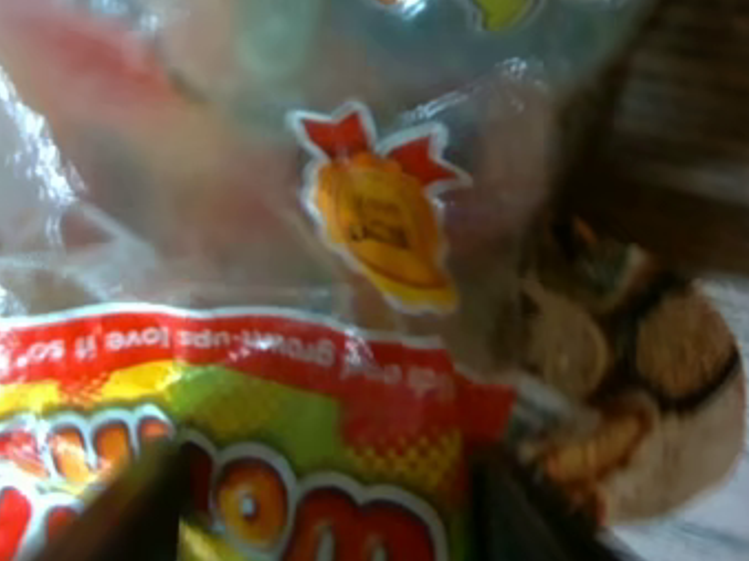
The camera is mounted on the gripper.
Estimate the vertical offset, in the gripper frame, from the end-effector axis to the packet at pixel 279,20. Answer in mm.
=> 58 mm up.
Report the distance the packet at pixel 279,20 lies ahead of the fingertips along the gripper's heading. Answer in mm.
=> 7 mm.
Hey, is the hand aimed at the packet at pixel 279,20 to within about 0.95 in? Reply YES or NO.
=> NO.
